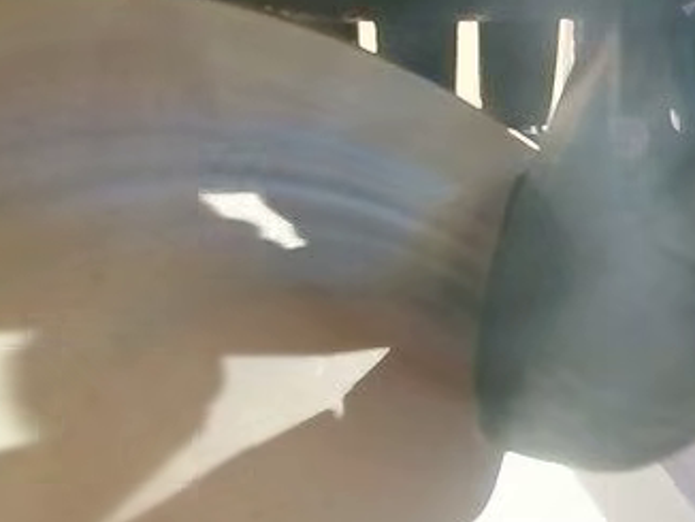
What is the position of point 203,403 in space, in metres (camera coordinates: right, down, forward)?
(-0.014, 0.014, 0.071)

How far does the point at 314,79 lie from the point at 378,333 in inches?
1.15

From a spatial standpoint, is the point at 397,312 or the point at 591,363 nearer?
the point at 591,363

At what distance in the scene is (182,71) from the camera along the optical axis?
6.7 centimetres

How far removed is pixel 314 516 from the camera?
0.066 m

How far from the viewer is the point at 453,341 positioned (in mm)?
77

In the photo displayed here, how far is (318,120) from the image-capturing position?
72 mm

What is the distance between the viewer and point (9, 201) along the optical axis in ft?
0.223

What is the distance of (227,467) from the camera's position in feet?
0.222

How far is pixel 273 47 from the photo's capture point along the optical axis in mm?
68

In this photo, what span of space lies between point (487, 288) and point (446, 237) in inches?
0.63

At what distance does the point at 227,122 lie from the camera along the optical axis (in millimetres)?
71

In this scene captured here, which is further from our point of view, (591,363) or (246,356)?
(246,356)

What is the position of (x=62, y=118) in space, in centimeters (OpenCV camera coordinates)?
(-2.5, -1.3, 6.7)

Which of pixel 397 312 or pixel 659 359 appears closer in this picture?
pixel 659 359

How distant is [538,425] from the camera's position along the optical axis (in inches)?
2.40

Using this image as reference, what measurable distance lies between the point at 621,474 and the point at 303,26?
6.0 cm

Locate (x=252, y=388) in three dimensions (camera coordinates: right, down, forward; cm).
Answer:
(-0.9, 1.3, 7.2)
